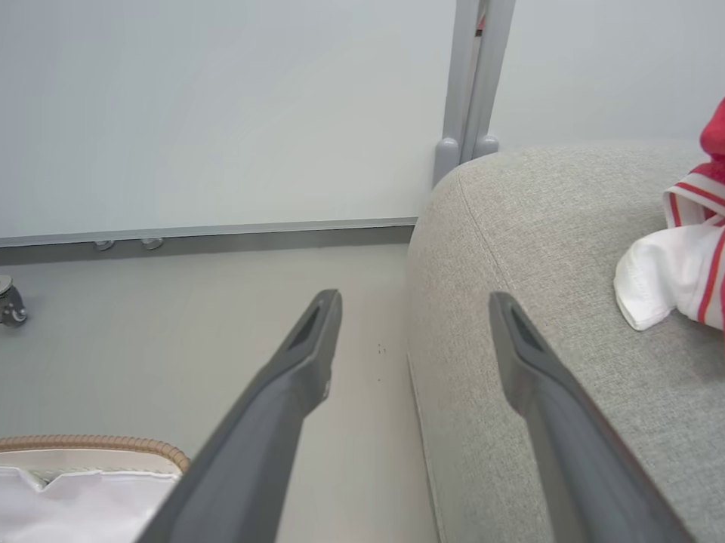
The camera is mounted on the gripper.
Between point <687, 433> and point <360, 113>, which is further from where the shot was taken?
It's point <360, 113>.

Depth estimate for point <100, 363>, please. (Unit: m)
It's roughly 0.597m from the lens.

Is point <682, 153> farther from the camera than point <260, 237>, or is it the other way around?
Point <260, 237> is the farther one.

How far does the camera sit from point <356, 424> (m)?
It's 0.508m away.

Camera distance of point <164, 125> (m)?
Roughly 0.575m from the viewpoint.

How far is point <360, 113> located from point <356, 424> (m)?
approx 0.459m

